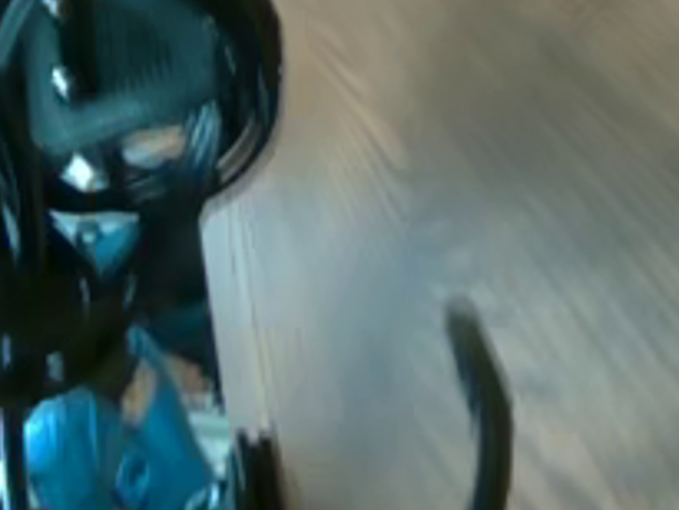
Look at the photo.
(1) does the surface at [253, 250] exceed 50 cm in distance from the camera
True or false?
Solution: True
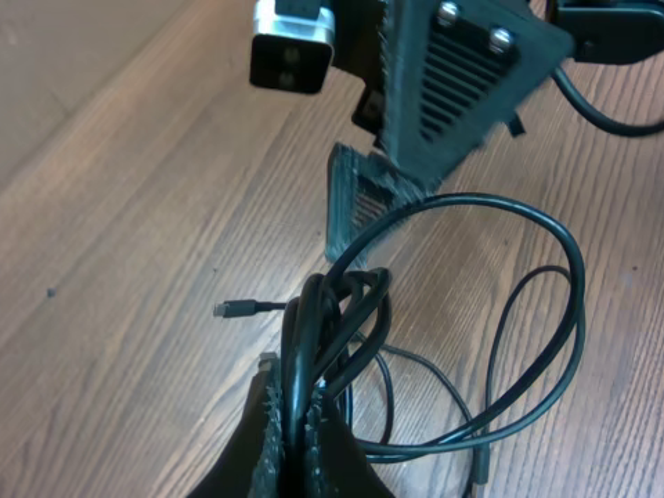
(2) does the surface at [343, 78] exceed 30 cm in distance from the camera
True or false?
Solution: True
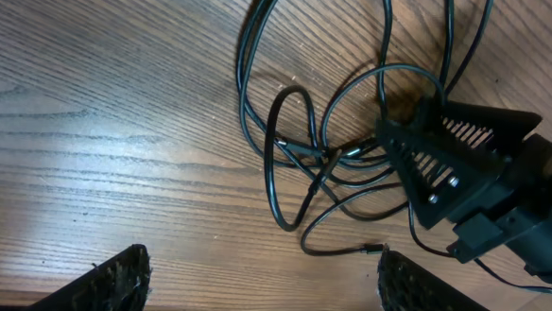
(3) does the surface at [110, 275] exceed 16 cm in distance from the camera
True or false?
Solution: False
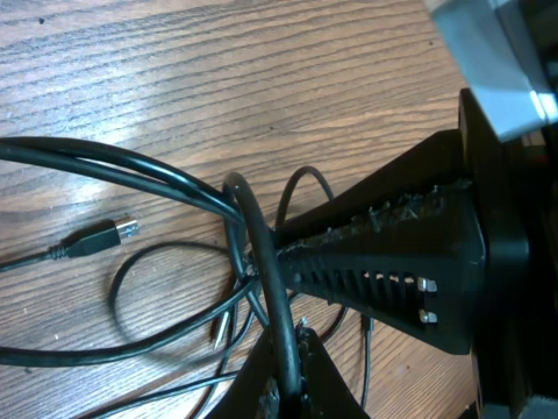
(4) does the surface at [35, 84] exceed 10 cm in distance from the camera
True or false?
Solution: True
